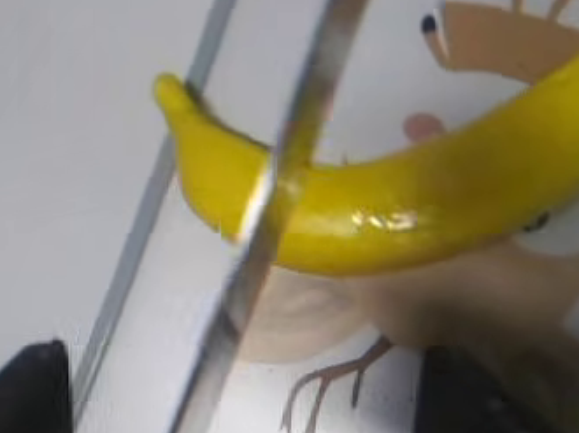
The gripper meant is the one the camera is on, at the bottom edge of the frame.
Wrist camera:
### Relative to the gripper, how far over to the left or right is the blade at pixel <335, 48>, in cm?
3.6 cm right

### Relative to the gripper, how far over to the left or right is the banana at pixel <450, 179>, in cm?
6.4 cm right

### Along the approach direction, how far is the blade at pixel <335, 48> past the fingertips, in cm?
20.4 cm

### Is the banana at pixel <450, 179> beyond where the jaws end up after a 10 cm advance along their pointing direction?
yes

